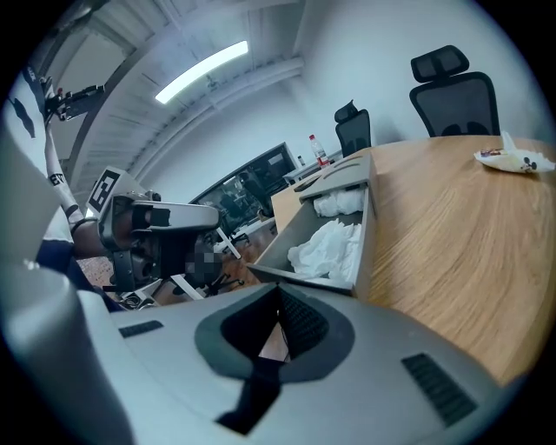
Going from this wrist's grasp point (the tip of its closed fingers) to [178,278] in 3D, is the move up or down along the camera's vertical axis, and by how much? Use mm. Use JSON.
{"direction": "down", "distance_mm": 428}

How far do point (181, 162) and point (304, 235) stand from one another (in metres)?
3.485

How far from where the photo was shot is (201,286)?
1.361 m

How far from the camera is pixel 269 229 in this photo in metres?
2.694

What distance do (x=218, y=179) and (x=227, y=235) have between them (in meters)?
1.287

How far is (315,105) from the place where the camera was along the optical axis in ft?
6.365

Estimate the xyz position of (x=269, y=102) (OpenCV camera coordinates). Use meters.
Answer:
(-0.167, -2.485, 2.213)

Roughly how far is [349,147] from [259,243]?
6.658 ft

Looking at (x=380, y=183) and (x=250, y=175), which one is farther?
(x=250, y=175)

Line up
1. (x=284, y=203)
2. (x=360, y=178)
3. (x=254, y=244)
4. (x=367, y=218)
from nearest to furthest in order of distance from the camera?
(x=367, y=218) < (x=360, y=178) < (x=284, y=203) < (x=254, y=244)

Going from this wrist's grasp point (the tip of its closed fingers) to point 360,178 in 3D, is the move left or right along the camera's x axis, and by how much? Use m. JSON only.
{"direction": "right", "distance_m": 0.123}

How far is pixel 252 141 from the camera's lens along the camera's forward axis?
249.2 cm

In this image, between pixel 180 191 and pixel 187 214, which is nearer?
pixel 187 214

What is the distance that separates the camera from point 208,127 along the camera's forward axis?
228.6 centimetres

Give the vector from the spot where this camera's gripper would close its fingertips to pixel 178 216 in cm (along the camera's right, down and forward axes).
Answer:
(-9.8, -5.7, 1.3)

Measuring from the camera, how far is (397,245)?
0.394 ft

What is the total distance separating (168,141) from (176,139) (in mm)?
160

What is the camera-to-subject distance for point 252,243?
251.3 centimetres

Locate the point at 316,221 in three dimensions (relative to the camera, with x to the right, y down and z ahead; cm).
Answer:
(7.1, 0.0, 23.5)

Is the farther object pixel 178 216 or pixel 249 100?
pixel 249 100

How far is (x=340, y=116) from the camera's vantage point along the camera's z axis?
120.8 centimetres

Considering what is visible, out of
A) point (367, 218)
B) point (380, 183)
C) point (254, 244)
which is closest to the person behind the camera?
point (367, 218)

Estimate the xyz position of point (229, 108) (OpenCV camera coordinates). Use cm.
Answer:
(-101.5, -239.3, 218.6)

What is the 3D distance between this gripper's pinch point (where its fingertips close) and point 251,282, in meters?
1.552

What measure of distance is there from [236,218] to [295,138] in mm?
2286

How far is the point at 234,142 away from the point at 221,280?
2610 millimetres

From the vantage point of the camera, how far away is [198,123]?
186.5 centimetres
